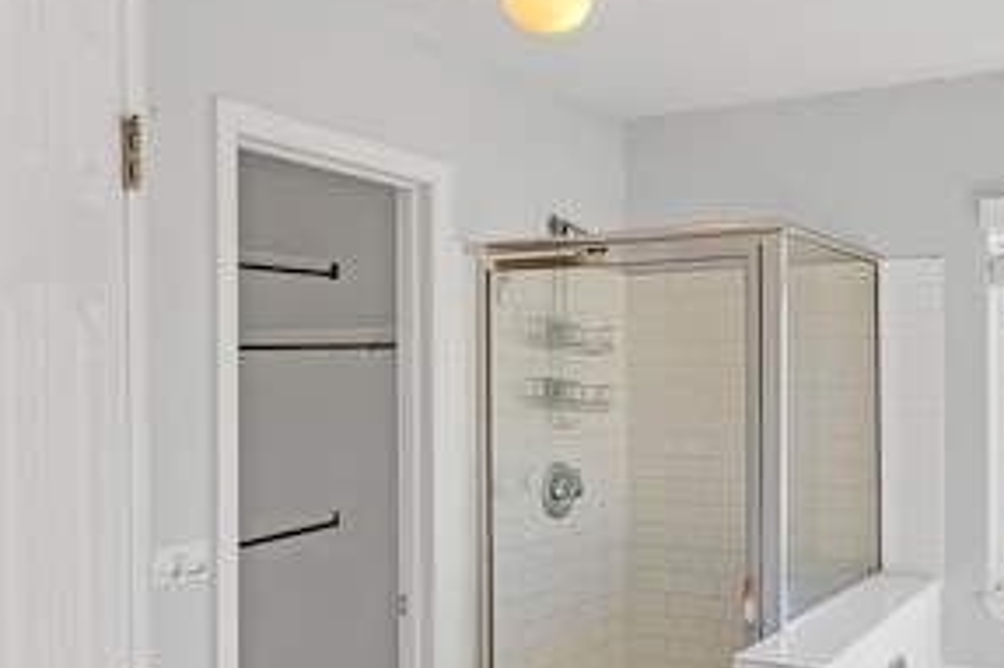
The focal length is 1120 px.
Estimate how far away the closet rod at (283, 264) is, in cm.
412.5
